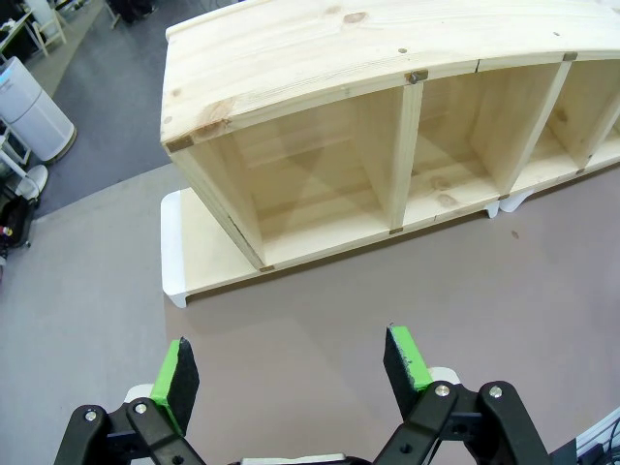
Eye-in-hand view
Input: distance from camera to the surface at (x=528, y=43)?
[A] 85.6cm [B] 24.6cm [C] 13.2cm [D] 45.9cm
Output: [B] 24.6cm
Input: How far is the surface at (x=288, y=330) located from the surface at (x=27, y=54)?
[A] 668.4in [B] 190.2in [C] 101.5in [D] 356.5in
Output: [B] 190.2in
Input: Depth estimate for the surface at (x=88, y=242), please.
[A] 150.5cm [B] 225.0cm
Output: [A] 150.5cm
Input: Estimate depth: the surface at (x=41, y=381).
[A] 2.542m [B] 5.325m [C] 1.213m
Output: [C] 1.213m
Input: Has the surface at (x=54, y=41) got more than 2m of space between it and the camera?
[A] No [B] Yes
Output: [B] Yes
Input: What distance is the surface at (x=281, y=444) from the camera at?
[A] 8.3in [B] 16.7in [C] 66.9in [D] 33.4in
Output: [B] 16.7in
